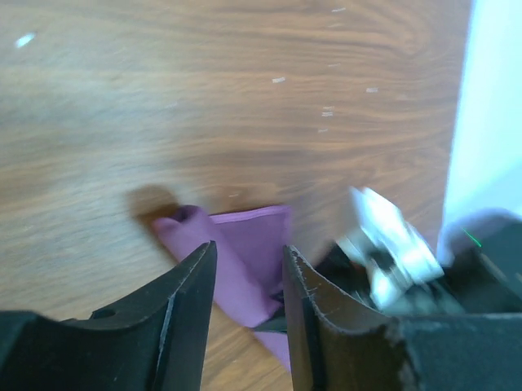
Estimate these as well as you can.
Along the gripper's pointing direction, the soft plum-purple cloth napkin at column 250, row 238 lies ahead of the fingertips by 3.8 inches.
